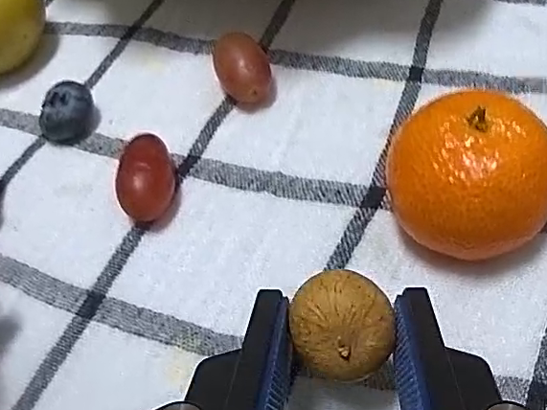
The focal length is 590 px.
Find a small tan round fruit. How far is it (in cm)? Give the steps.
Position in the image: (340, 324)
Endpoints: (341, 269), (341, 382)
Size in the image = 382 − 269 = 113 px
Physical size ≈ 2.2 cm
Distance from the camera = focal length × physical size / size in the image = 590 × 2.2 / 113 = 11.5 cm
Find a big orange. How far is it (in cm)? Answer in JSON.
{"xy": [474, 172], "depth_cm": 13.8}
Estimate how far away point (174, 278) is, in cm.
15.9
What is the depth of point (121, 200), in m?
0.167
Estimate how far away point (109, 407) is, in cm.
13.5
